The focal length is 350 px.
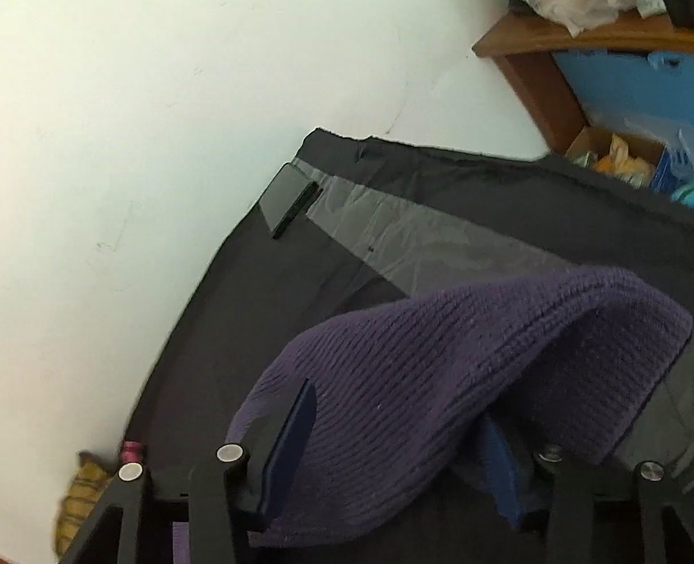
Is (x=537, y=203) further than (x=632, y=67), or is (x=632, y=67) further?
(x=632, y=67)

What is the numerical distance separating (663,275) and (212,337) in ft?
1.404

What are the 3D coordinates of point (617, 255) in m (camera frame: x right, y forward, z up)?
(0.101, 0.105, 0.011)

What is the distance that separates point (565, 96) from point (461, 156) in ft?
2.256

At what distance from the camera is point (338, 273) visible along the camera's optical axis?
248 millimetres

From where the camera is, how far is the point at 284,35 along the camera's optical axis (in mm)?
454

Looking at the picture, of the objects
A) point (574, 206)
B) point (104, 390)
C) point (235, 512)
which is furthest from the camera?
point (104, 390)

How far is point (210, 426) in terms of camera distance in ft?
1.009

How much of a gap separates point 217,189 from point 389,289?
0.426 metres

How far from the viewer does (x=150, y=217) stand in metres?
0.497

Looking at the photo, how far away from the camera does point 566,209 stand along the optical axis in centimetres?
13.4

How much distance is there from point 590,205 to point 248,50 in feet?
1.721

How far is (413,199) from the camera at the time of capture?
0.221 m

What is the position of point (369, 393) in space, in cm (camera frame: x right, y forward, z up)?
(0.7, 11.2, -3.7)

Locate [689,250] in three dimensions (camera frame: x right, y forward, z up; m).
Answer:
(0.121, 0.082, 0.013)

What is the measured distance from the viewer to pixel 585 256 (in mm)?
116

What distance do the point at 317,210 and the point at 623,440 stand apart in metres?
0.305

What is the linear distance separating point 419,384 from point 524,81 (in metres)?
0.741

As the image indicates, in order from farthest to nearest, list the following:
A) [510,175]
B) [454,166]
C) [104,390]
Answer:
[104,390], [454,166], [510,175]

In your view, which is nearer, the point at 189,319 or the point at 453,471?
the point at 453,471

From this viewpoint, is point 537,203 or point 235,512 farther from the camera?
point 537,203

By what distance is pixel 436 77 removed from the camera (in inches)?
22.20

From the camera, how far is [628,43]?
11.23 inches
